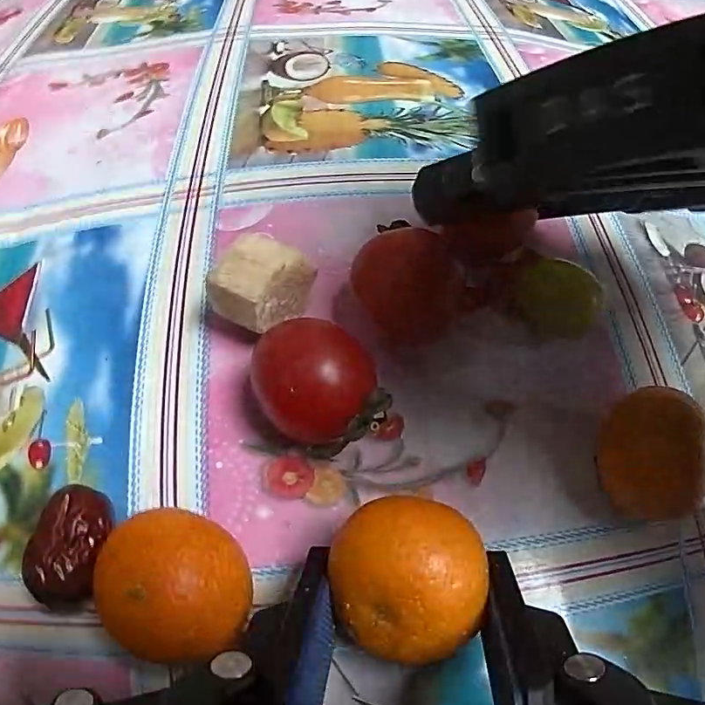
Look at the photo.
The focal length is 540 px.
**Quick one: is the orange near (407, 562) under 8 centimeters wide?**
yes

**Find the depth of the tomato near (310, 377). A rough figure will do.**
12 centimeters

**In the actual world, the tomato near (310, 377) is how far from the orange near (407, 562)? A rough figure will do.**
5 centimeters

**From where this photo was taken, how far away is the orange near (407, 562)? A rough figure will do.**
10 centimeters

